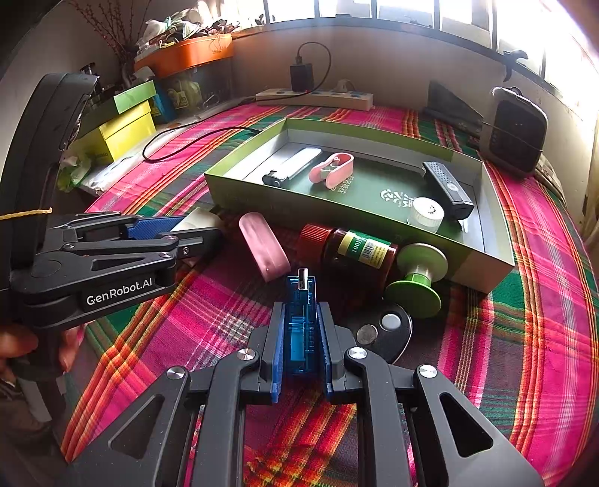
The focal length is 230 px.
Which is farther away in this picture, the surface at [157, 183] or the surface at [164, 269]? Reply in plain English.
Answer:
The surface at [157, 183] sits farther back.
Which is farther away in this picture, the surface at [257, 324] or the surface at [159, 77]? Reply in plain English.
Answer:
The surface at [159, 77] sits farther back.
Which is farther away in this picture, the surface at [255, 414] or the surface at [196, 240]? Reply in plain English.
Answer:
The surface at [196, 240] sits farther back.
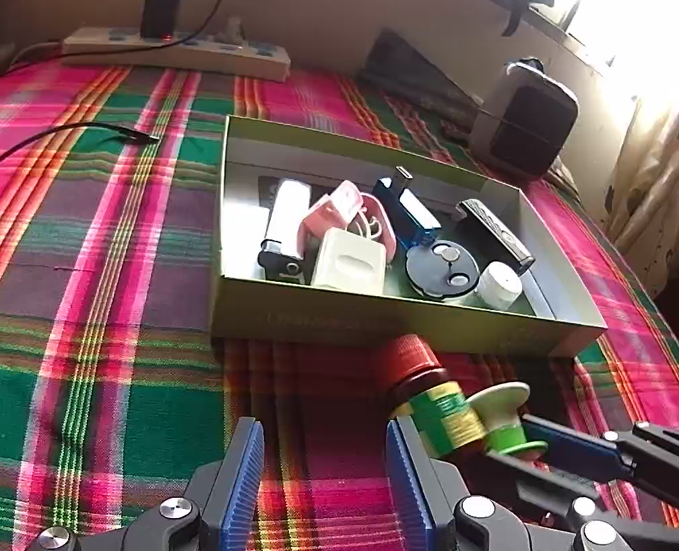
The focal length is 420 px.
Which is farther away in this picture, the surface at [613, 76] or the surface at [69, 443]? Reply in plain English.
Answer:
The surface at [613, 76] sits farther back.
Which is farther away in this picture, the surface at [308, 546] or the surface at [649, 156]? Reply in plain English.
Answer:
The surface at [649, 156] sits farther back.
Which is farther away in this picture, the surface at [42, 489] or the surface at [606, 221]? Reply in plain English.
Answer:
The surface at [606, 221] sits farther back.
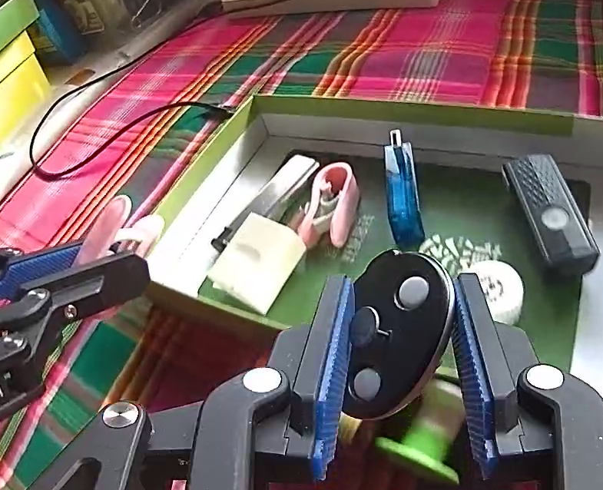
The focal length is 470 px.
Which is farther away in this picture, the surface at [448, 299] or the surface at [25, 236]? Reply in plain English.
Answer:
The surface at [25, 236] sits farther back.
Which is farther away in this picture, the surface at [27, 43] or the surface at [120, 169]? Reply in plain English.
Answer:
The surface at [27, 43] sits farther back.
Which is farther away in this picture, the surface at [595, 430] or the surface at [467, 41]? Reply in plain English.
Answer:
The surface at [467, 41] sits farther back.
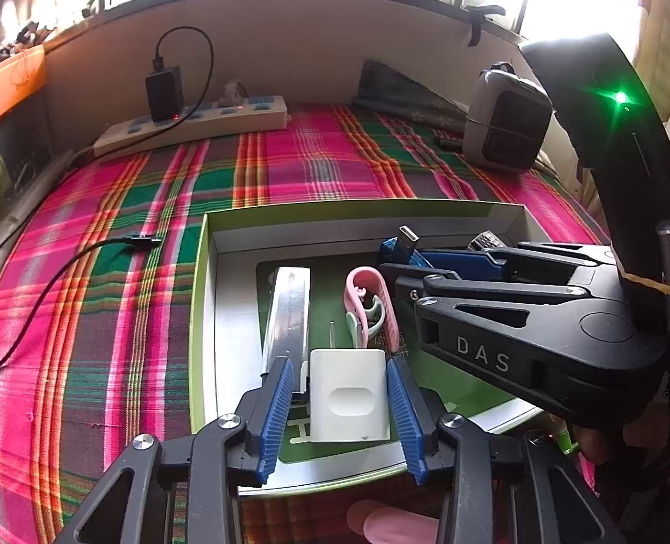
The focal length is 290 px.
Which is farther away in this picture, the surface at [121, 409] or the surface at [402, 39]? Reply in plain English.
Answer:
The surface at [402, 39] sits farther back.
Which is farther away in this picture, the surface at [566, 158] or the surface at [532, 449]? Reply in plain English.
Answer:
The surface at [566, 158] sits farther back.
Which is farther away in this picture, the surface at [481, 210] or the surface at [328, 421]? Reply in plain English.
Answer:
The surface at [481, 210] sits farther back.
